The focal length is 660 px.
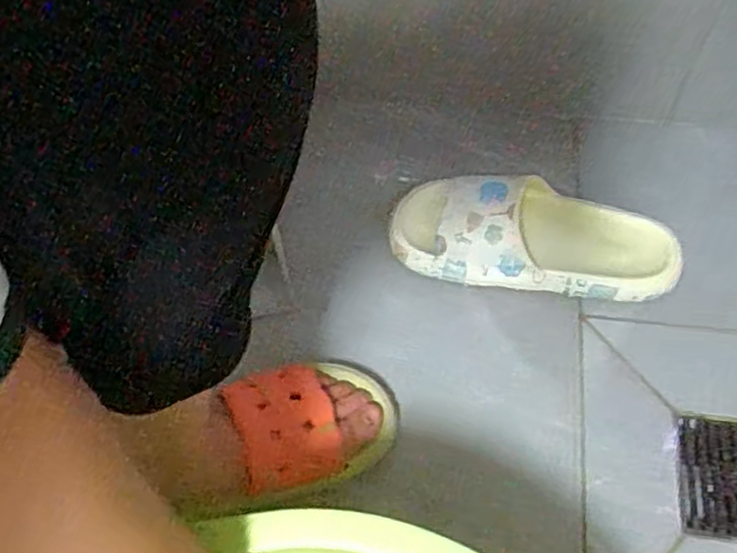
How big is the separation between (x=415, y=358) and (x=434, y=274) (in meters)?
0.09

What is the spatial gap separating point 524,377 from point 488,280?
94 millimetres

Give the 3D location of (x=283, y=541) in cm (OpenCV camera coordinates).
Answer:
(-4.6, 14.5, 35.9)

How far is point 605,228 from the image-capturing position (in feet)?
1.96

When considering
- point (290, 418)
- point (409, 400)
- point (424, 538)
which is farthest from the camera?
point (409, 400)

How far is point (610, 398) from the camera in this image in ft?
1.88

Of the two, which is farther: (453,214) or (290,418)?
(453,214)

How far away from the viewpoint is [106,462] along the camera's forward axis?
26.8cm

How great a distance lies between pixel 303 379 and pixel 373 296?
0.392ft

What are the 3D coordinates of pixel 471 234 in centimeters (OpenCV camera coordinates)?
(9.3, -3.8, 59.2)

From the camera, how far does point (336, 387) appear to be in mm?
553

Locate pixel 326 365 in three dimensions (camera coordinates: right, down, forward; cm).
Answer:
(-3.6, 7.8, 57.5)

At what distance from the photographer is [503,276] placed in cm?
60.4

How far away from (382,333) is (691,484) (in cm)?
28.7

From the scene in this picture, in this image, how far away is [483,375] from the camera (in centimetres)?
58.7

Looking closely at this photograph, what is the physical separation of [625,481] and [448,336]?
0.622ft

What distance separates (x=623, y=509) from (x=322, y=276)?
0.32m

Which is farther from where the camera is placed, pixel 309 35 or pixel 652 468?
pixel 652 468

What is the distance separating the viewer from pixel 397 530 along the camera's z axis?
0.36m

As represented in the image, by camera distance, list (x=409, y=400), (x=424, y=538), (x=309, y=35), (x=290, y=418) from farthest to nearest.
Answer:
(x=409, y=400), (x=290, y=418), (x=424, y=538), (x=309, y=35)

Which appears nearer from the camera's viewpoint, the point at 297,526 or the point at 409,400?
the point at 297,526

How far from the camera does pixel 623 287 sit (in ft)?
1.96

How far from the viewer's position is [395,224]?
630mm
